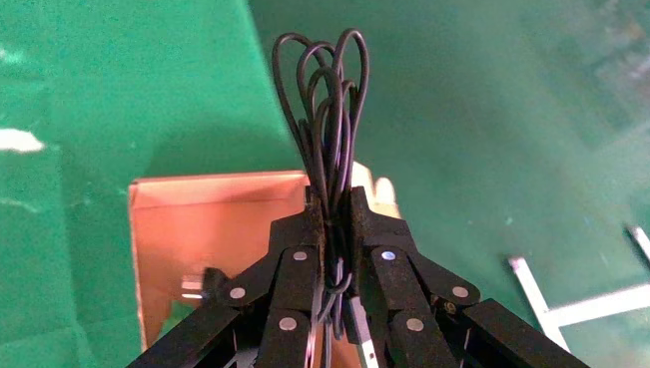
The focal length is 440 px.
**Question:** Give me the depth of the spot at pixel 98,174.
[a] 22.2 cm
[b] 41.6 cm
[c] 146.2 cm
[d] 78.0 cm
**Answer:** b

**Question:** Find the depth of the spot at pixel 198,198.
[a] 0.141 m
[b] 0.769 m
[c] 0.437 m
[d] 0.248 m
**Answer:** c

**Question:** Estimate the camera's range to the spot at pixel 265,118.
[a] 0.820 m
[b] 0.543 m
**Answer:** b

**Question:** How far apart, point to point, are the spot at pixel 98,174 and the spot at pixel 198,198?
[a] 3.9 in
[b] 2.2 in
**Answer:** a

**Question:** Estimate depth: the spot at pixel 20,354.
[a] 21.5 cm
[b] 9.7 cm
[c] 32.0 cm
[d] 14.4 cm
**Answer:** c

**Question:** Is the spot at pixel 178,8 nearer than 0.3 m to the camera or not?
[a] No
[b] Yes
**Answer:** a

